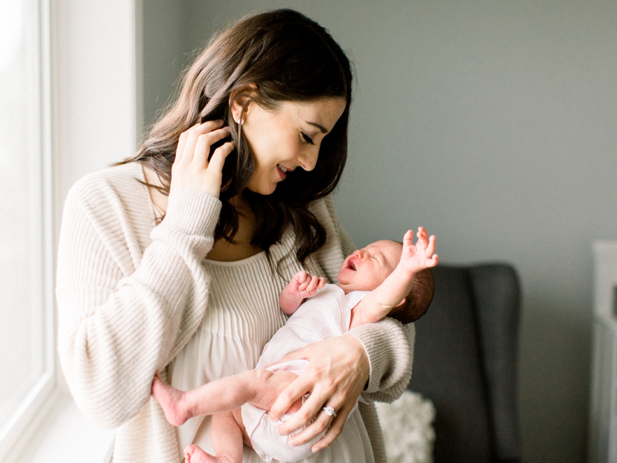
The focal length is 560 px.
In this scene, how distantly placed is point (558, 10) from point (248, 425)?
7.67ft

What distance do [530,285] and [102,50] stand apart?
2.13 m

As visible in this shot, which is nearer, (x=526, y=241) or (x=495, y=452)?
(x=495, y=452)

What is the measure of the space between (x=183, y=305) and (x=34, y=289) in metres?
0.79

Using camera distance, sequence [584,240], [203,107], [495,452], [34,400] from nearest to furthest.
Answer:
[203,107] → [34,400] → [495,452] → [584,240]

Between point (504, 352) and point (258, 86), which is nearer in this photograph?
point (258, 86)

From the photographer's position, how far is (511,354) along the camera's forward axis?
225 centimetres

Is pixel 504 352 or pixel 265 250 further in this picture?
pixel 504 352

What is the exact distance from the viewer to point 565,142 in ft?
8.42

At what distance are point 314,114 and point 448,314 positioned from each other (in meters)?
1.47

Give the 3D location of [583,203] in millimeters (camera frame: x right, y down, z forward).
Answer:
(1272, -129, 2607)

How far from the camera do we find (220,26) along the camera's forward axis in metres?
2.40

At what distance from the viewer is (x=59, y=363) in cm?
159

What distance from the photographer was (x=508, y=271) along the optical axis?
231 cm

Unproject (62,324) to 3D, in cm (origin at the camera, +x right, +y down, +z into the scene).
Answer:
(-37, 14, 84)

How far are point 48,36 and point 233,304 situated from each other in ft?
3.11

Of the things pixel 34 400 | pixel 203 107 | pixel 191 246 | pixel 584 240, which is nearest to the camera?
pixel 191 246

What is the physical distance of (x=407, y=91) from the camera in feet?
8.25

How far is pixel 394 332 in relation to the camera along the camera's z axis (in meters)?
1.09

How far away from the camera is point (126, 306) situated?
2.71 feet

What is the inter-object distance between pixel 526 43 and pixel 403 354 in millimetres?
1937

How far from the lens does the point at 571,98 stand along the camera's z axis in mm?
2540

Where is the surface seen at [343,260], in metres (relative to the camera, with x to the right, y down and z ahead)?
(0.08, 0.07, 1.28)
